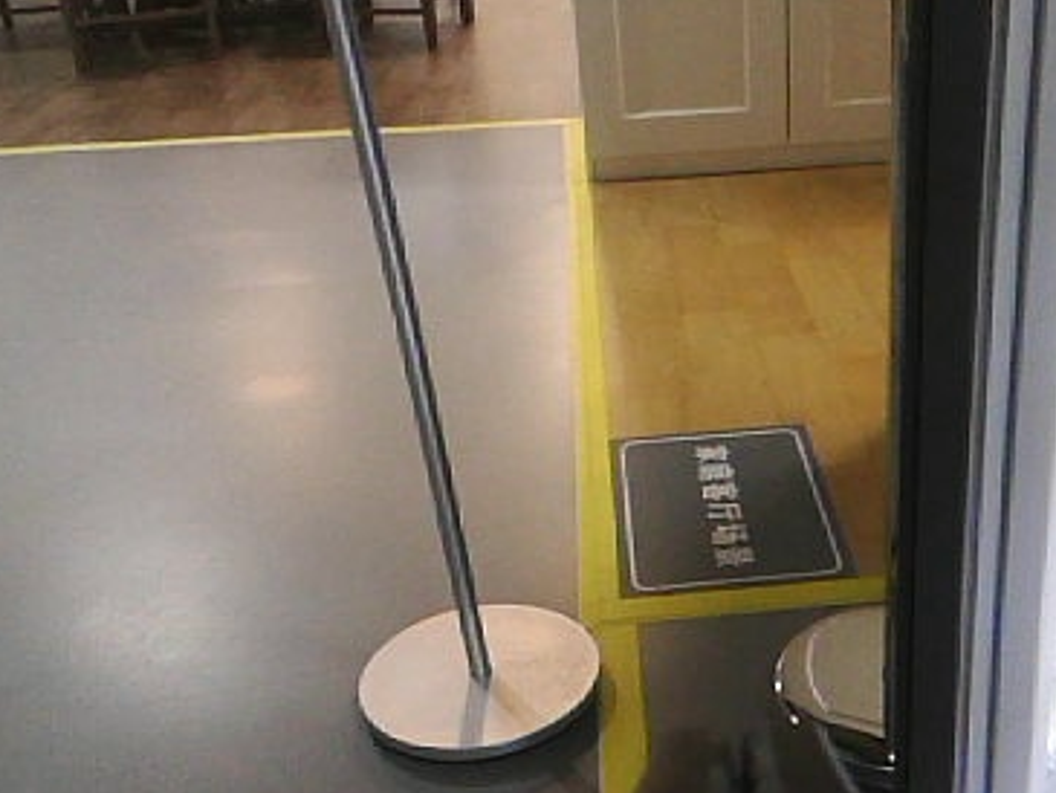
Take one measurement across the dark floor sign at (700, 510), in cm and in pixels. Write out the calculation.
Physical size ≈ 28.7 cm
Edge pixels: (621, 517), (825, 500)
Apparent size = √((825 − 621)² + (517 − 500)²) = 205 px
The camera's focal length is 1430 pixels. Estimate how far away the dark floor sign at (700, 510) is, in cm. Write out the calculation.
Distance from the camera = focal length × physical size / apparent size = 1430 × 28.7 / 205 = 200.2 cm
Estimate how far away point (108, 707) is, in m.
1.659
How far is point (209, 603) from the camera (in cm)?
183.9
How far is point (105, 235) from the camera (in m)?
3.189
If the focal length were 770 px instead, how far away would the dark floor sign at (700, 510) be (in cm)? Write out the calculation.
Distance from the camera = focal length × physical size / apparent size = 770 × 28.7 / 205 = 107.8 cm
